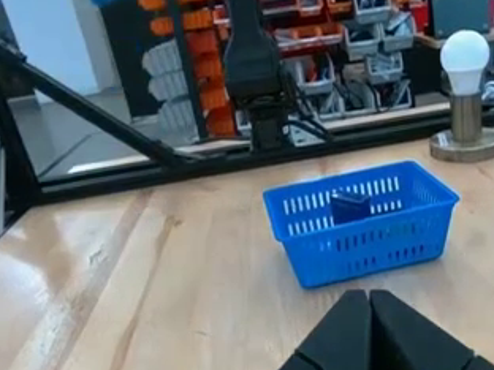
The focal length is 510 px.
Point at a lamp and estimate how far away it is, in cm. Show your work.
Pixel: (466, 143)
Endpoints: (467, 30), (467, 162)
Size in the image = 162 - 30 = 132 px
Real size ≈ 16.1 cm
Depth = focal length × real size / size in the image = 510 × 16.1 / 132 = 62.2 cm
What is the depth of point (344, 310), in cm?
9.1
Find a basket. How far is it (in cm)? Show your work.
Pixel: (336, 252)
Endpoints: (279, 241), (457, 199)
Size in the image = √((457 - 279)² + (241 - 199)²) = 183 px
Real size ≈ 15.1 cm
Depth = focal length × real size / size in the image = 510 × 15.1 / 183 = 42.1 cm
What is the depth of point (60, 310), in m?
0.461
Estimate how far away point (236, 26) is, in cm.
66.7
